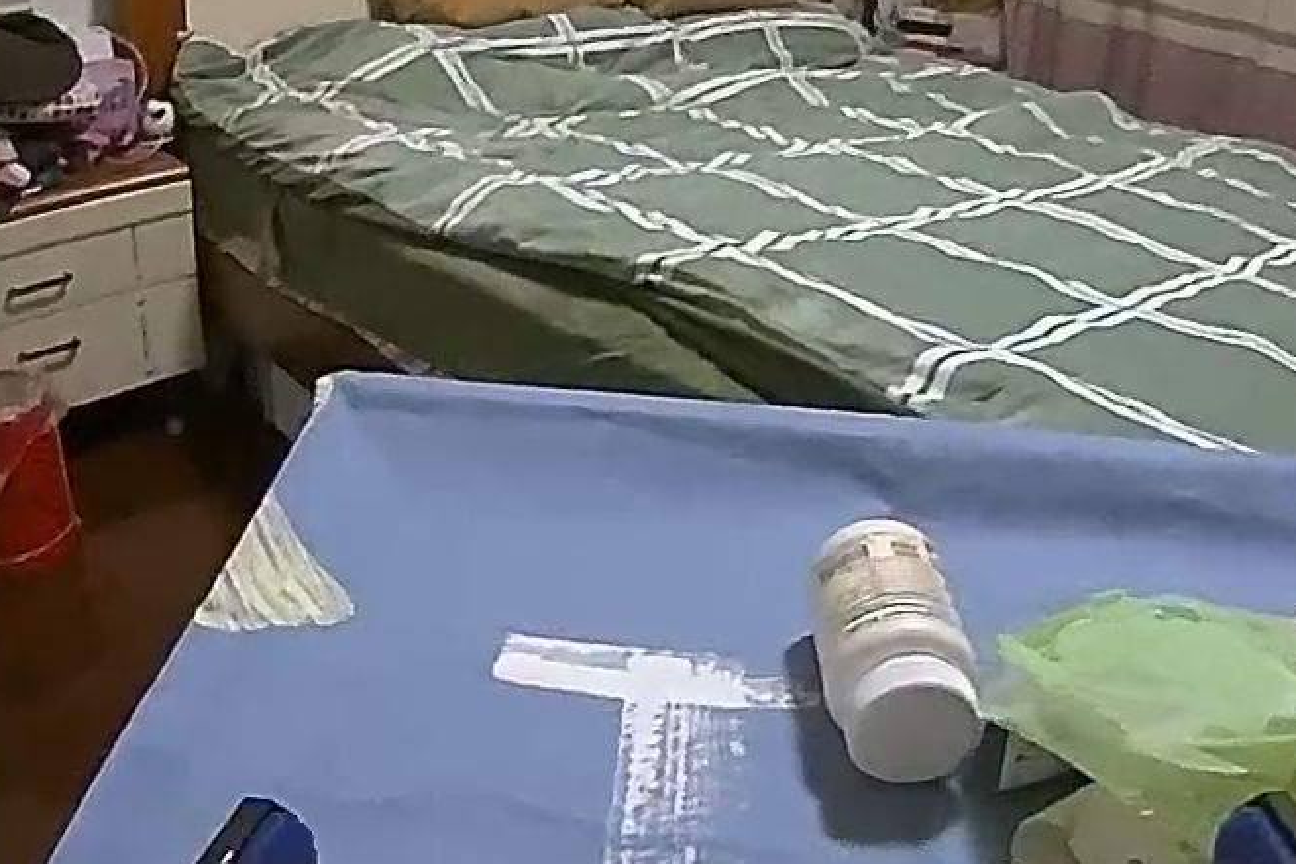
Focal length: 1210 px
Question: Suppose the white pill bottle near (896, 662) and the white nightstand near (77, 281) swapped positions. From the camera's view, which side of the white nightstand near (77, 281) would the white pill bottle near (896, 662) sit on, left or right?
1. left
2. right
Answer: 1

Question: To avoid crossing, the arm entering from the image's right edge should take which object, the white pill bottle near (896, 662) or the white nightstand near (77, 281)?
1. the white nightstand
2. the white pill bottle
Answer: 2

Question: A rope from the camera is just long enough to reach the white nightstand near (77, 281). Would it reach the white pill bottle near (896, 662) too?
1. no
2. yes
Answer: 2

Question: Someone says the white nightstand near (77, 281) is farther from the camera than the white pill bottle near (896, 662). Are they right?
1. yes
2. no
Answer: 1

